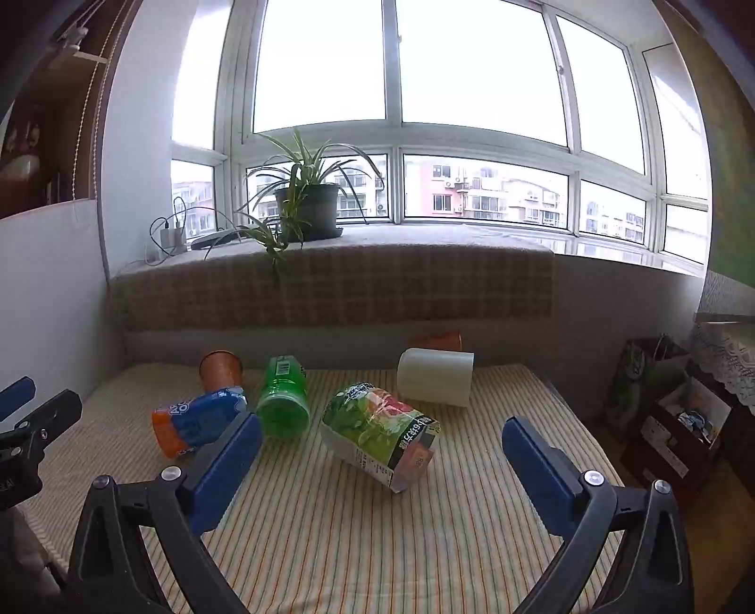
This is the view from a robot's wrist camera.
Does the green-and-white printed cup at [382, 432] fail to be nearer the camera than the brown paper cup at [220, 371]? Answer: no
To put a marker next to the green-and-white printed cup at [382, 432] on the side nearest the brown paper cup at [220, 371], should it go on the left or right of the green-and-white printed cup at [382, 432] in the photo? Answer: left
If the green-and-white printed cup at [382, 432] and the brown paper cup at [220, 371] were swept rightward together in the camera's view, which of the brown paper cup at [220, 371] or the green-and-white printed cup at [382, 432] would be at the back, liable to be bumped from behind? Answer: the brown paper cup
